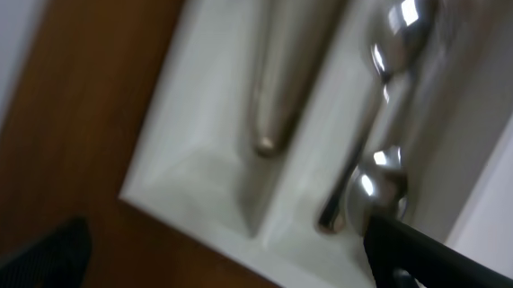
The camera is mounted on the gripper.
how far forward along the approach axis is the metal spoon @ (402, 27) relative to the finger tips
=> Something like 15.6 cm.
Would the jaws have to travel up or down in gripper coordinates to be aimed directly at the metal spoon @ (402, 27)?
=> It's up.
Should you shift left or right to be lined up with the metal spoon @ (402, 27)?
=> From what I can see, right.
